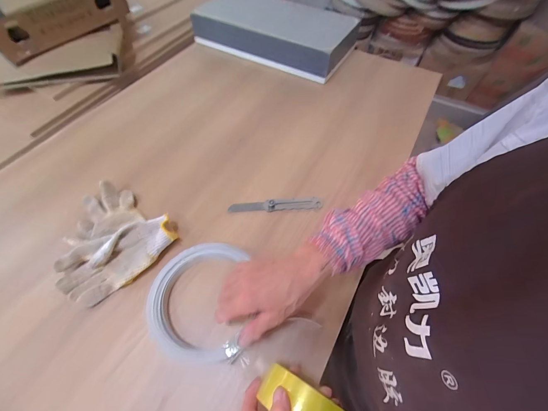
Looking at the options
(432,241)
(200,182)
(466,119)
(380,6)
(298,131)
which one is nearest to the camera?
(432,241)

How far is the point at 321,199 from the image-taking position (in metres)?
0.537

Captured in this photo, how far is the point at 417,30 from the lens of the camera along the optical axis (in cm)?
139.7

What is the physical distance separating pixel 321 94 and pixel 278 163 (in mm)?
303

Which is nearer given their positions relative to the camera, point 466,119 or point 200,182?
point 200,182

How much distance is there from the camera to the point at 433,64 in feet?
5.095

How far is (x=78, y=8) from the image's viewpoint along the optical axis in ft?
2.617

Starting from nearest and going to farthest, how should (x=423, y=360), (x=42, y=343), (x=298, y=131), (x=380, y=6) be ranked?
(x=423, y=360) < (x=42, y=343) < (x=298, y=131) < (x=380, y=6)

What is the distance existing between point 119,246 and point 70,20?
83.4cm

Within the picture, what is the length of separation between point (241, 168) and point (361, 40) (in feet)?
5.148

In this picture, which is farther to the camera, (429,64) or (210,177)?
(429,64)

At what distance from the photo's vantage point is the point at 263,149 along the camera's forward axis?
24.41 inches

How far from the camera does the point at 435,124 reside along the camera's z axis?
1.559 meters

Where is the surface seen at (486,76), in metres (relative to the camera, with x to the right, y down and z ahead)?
(1.220, -0.742, 1.459)

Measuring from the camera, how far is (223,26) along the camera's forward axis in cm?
79.1

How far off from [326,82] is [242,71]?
0.841 feet

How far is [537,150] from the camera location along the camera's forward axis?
0.193 m

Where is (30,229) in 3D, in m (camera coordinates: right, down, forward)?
(-0.489, 0.048, 0.509)

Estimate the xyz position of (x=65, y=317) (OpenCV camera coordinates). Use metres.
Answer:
(-0.336, 0.182, 0.410)

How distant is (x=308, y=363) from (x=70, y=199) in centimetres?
56.9

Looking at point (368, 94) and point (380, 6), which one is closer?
point (368, 94)

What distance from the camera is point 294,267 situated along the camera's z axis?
340 millimetres

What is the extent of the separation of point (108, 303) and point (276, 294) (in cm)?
30.0
